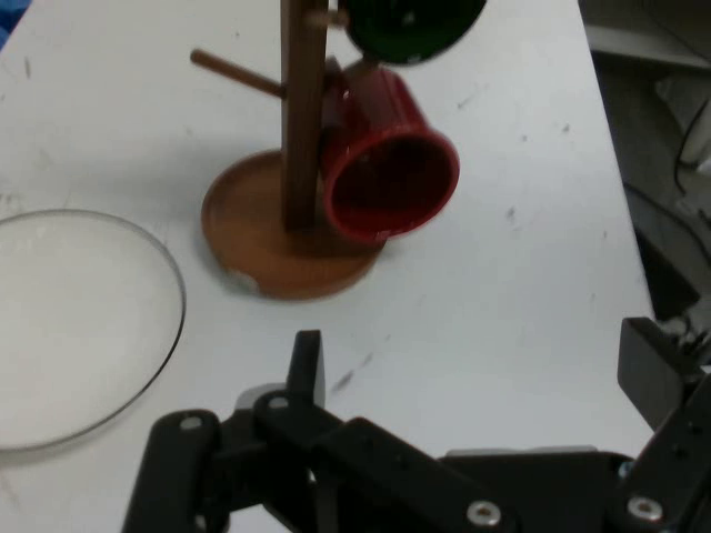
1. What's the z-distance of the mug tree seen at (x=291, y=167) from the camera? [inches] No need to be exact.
18 inches
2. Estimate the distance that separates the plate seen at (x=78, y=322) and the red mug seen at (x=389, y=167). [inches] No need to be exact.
10 inches
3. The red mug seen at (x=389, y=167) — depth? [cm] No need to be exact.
52 centimeters
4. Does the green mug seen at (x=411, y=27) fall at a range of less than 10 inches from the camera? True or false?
false
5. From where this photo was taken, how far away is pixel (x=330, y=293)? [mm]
500 millimeters
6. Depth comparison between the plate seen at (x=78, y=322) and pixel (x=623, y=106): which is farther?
pixel (x=623, y=106)
